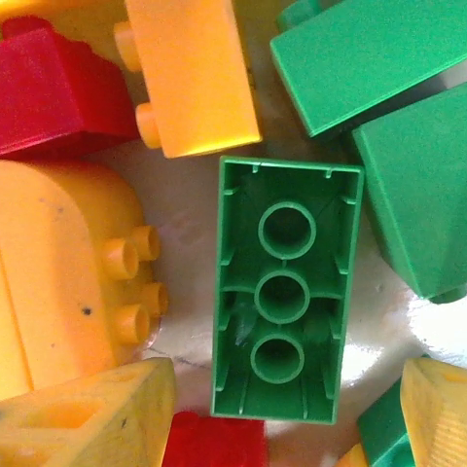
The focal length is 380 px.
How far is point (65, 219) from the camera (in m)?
0.077
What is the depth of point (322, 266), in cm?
9.9
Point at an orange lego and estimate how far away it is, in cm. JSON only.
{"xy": [184, 44], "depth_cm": 7.0}
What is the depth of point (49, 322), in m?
0.081
